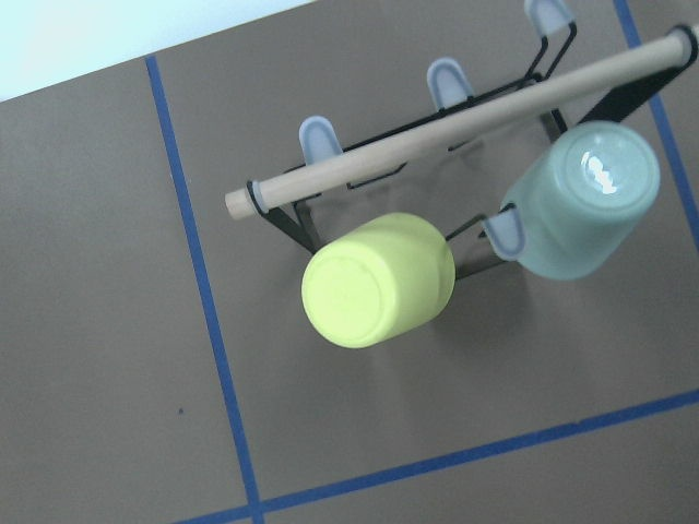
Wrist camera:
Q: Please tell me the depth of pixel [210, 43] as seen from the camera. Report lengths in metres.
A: 0.449 metres
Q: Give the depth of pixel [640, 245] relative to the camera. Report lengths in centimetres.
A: 41.0 centimetres
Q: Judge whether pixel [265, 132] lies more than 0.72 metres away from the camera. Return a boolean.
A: False
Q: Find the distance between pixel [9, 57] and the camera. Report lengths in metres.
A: 0.575 metres
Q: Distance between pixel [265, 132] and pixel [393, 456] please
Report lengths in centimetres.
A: 29.4 centimetres
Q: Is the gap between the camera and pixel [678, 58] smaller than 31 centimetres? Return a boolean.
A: True
